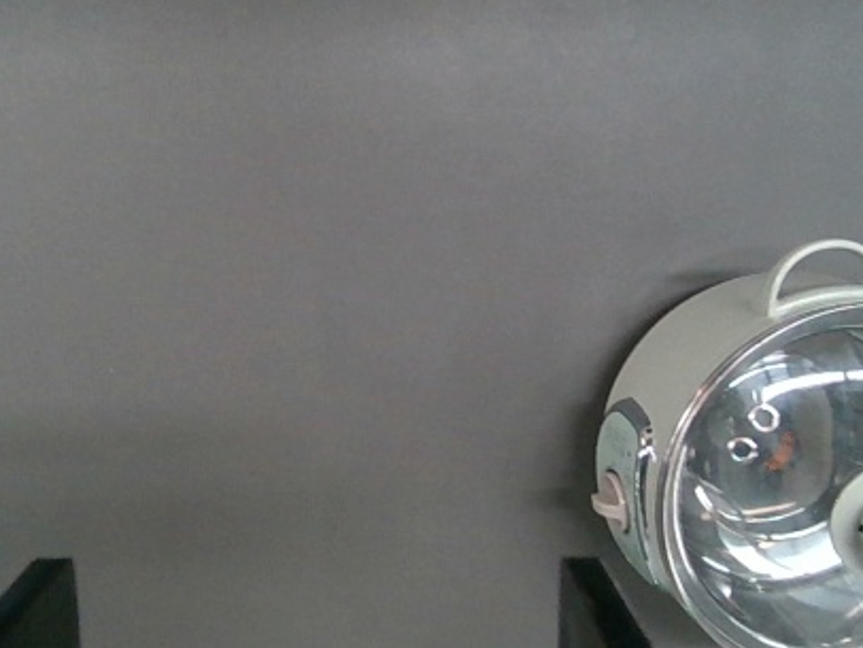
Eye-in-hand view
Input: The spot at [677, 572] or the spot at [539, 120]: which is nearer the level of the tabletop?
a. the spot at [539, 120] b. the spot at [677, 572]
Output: a.
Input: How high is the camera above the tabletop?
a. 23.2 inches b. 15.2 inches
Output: a.
